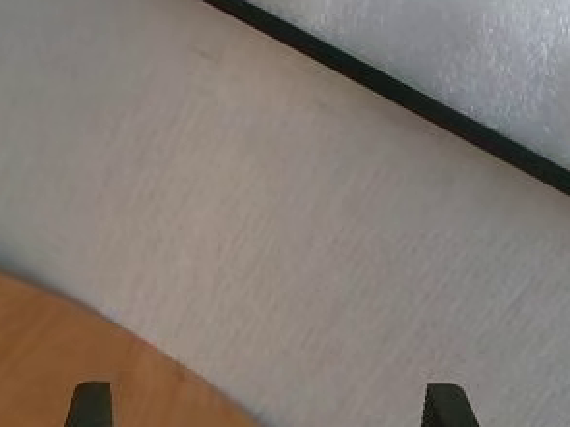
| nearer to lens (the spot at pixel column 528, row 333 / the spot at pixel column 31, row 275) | the spot at pixel column 528, row 333 |
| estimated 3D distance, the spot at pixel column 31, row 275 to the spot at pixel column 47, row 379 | 0.117 m |
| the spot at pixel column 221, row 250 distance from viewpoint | 0.506 m |
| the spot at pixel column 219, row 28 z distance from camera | 0.463 m |
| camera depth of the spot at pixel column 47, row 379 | 0.464 m |
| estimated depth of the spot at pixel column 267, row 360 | 0.519 m |
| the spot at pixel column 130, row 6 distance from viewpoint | 0.476 m |
